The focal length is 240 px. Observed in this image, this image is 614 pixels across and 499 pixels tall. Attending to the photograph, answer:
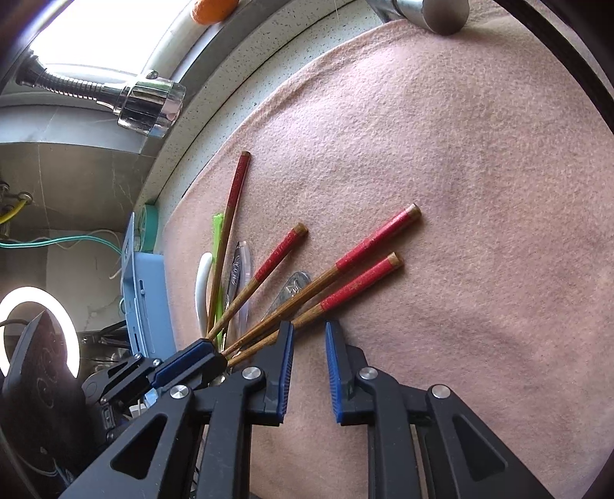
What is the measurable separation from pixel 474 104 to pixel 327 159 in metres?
0.088

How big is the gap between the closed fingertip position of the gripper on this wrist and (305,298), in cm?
1.9

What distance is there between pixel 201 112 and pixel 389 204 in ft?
1.160

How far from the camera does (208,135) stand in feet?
1.020

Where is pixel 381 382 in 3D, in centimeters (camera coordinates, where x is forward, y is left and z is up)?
(7.3, -2.6, -4.0)

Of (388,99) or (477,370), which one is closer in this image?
(477,370)

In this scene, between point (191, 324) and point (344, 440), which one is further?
point (191, 324)

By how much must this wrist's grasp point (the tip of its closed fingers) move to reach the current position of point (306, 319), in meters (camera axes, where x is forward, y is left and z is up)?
(0.000, 0.003, 0.007)

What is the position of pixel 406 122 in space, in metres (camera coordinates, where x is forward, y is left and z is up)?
(0.095, -0.048, 0.072)

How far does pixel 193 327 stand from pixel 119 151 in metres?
0.366

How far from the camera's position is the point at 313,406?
0.134 m

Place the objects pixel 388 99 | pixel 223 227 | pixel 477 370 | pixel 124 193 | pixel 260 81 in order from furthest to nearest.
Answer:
pixel 124 193 > pixel 260 81 > pixel 223 227 > pixel 388 99 > pixel 477 370

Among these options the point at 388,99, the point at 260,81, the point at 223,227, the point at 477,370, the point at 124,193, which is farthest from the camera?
the point at 124,193

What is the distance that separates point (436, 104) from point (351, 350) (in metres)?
0.125

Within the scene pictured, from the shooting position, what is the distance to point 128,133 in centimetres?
31.3

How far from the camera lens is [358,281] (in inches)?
4.36

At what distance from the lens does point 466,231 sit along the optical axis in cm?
8.2

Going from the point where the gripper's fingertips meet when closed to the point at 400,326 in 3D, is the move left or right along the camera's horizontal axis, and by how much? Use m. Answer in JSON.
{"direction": "right", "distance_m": 0.041}

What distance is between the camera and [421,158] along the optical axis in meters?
0.092

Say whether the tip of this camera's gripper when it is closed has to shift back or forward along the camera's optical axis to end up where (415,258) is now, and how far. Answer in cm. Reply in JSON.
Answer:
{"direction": "back", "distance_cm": 3.2}

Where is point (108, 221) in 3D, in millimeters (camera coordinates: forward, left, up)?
(476, 557, 126)

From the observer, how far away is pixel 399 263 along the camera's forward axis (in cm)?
10.0

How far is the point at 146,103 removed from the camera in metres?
0.108

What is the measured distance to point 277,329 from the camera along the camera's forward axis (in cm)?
14.9

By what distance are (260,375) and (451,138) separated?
128 mm

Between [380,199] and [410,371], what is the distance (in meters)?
0.083
